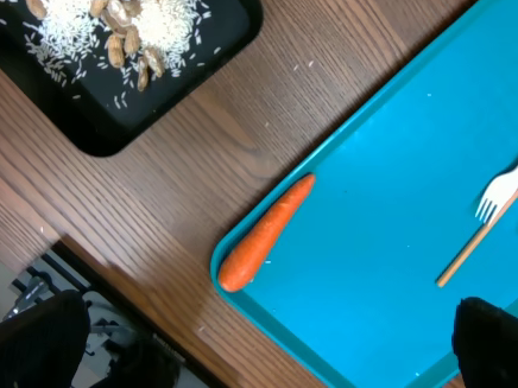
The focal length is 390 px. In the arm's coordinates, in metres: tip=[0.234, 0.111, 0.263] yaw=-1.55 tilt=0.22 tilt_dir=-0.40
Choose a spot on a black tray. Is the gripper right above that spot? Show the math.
Black tray: pixel (100, 126)
Where the gripper would land: (245, 137)
Gap right in the image ≈ -0.129 m
Gap up in the image ≈ 0.011 m
Image right, in the arm's axes = (cos(yaw), sin(yaw)) = (cos(-1.55), sin(-1.55)) = (0.021, -1.000)
Image up, in the arm's axes = (-sin(yaw), cos(yaw)) = (1.000, 0.021)
Move = gap right × image right + gap up × image up = -0.129 × (0.021, -1.000) + 0.011 × (1.000, 0.021) = (0.008, 0.129) m
New position = tip + move = (0.234, 0.111) + (0.008, 0.129) = (0.242, 0.240) m
Distance to move = √(0.008² + 0.129²) = 0.129 m
Lined up (within 0.02 m)? 0.129 ≥ 0.02, so no
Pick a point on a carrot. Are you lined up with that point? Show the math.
Carrot: pixel (240, 267)
Where the gripper would land: (245, 137)
Gap right in the image ≈ -0.006 m
Gap up in the image ≈ -0.118 m
Image right, in the arm's axes = (cos(yaw), sin(yaw)) = (cos(-1.55), sin(-1.55)) = (0.021, -1.000)
Image up, in the arm's axes = (-sin(yaw), cos(yaw)) = (1.000, 0.021)
Move = gap right × image right + gap up × image up = -0.006 × (0.021, -1.000) + (-0.118) × (1.000, 0.021) = (-0.118, 0.004) m
New position = tip + move = (0.234, 0.111) + (-0.118, 0.004) = (0.116, 0.115) m
Distance to move = √((-0.118)² + 0.004²) = 0.118 m
Lined up (within 0.02 m)? 0.118 ≥ 0.02, so no
